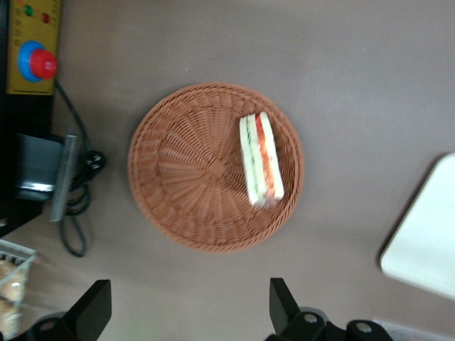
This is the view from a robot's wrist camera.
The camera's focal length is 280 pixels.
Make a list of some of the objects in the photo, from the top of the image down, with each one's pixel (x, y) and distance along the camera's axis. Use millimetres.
brown wicker basket: [185, 173]; 493 mm
wrapped sandwich: [264, 185]; 388 mm

